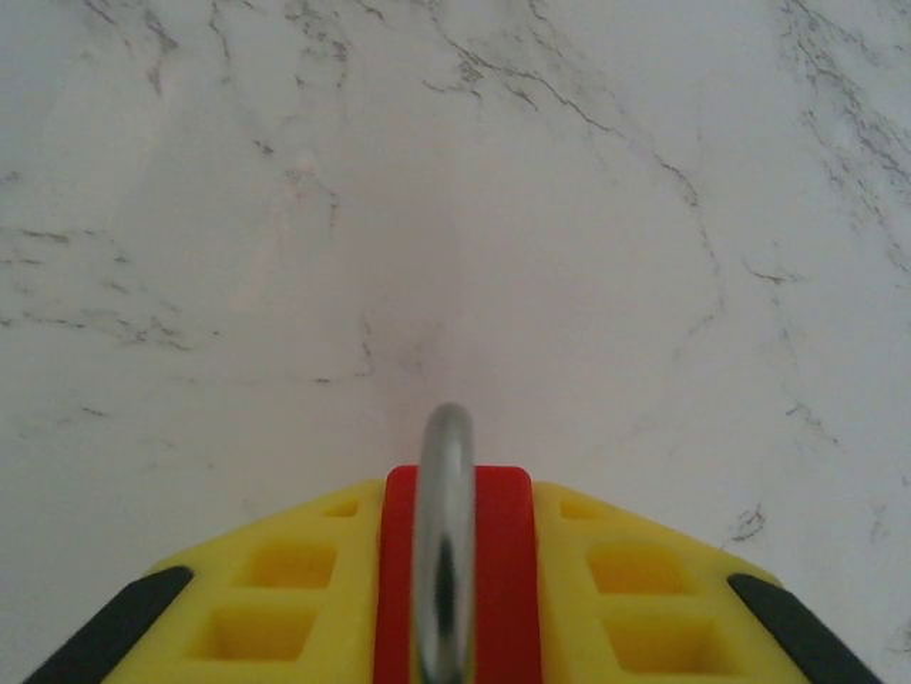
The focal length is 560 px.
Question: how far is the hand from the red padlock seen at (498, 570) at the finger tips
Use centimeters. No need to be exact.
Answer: The gap is 2 cm.

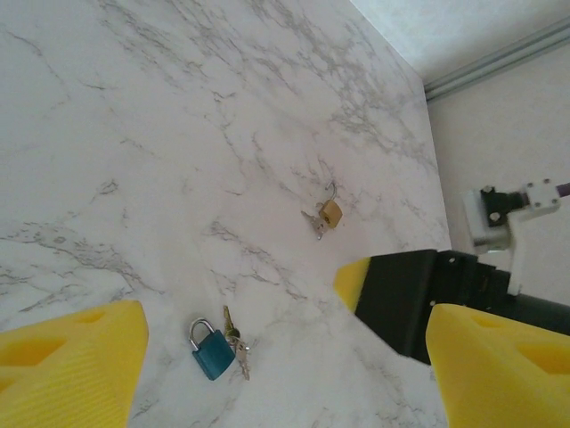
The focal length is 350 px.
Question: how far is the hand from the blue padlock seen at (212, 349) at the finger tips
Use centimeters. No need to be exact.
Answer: The gap is 17 cm.

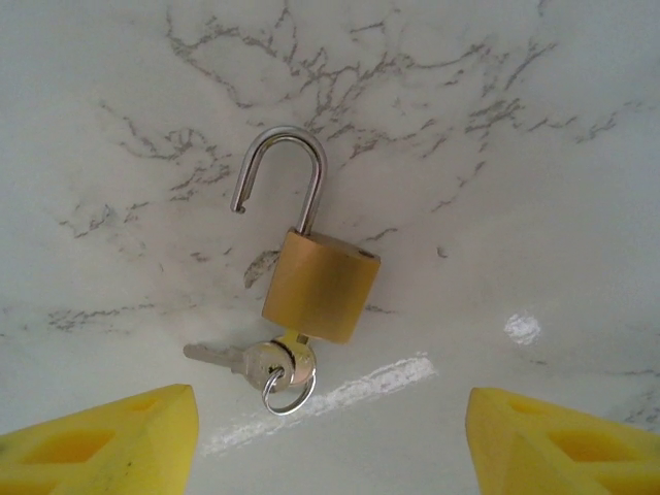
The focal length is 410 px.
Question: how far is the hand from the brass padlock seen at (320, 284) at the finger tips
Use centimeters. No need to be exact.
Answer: The gap is 3 cm.

